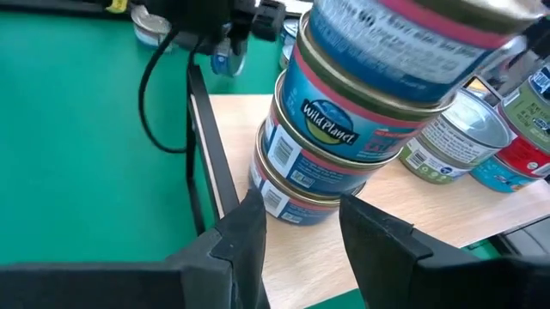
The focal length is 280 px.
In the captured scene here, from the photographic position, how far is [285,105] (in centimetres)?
14.6

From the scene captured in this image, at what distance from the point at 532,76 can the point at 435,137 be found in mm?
117

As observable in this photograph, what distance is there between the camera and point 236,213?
0.277 ft

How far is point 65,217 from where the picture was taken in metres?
0.30

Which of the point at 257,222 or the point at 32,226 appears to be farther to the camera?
the point at 32,226

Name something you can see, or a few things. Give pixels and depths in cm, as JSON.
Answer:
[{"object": "shelf", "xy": [430, 207], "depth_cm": 25.7}]

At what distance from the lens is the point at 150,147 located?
0.39 metres

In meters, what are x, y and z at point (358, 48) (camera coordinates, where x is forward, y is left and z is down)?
(0.102, -0.030, -0.039)

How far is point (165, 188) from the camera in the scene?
0.36m

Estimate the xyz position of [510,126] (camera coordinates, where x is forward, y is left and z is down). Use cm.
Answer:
(26.5, -22.4, -2.6)

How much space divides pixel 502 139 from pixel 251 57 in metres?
0.46

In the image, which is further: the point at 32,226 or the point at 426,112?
the point at 32,226

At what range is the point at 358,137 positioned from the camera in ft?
0.42

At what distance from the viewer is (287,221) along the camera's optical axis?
20.8 centimetres

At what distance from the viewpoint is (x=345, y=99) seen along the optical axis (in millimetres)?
115

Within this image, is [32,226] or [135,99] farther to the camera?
[135,99]

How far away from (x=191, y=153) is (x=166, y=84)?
0.21 metres

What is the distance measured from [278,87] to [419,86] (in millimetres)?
79
